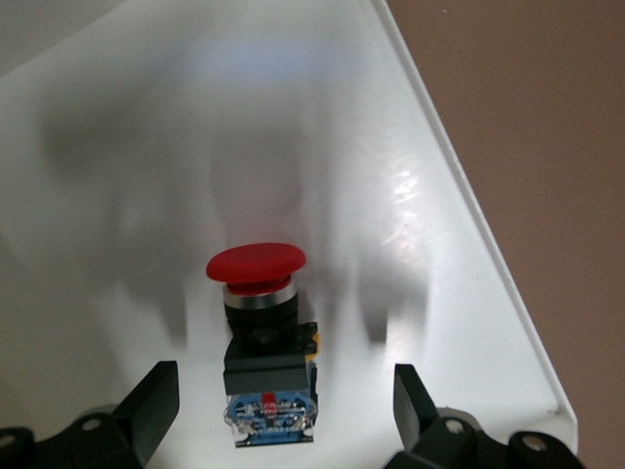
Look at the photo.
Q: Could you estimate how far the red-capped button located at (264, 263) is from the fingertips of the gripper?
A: 5.4 centimeters
